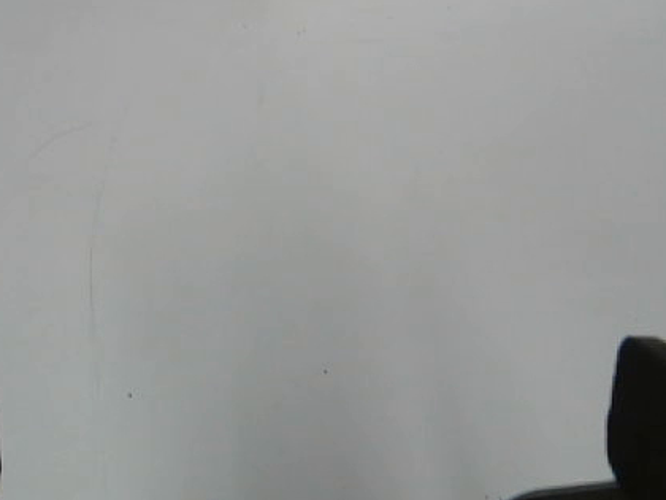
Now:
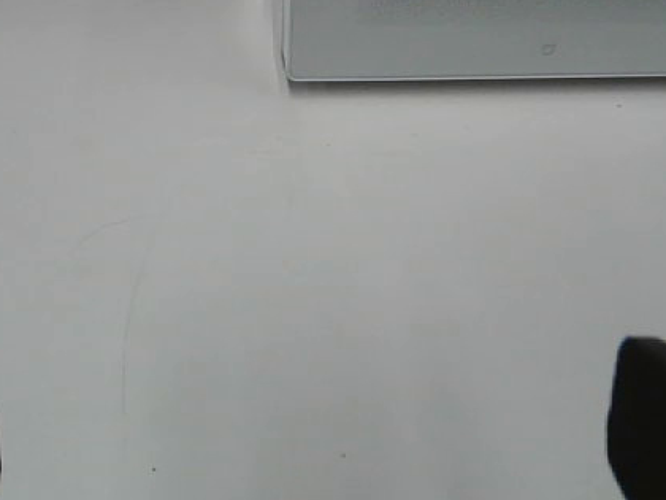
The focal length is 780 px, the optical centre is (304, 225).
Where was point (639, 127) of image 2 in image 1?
[633, 2]
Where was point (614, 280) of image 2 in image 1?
[603, 173]
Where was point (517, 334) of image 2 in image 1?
[503, 235]
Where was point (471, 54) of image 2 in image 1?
out of view
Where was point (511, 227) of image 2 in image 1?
[496, 120]
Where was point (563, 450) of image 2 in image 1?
[549, 354]
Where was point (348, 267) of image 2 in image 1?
[324, 170]
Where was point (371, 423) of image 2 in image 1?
[353, 335]
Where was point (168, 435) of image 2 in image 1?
[142, 358]
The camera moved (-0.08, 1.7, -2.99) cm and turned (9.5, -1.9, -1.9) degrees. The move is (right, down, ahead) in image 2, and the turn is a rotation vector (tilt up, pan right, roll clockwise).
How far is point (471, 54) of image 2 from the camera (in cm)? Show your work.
In image 1: out of view, so can't triangulate
Estimated depth ≈ 52.1 cm
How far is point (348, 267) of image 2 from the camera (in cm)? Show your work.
In image 1: (324, 170)
Lens distortion: small
With the camera's turn undone = (324, 170) rotated by (-9.5, 1.9, 1.9) degrees = (350, 301)
Shift in y = 301 - 267 = 34 px
Pixels from centre = 301 - 225 = 76 px
Depth = (focal length * move down - pixels from centre * move ahead) / shift = (780 * 1.7 - 76 * (-2.99)) / 34 = (1326 - (-227.24)) / 34 = 1553.24 / 34 = 45.7 cm
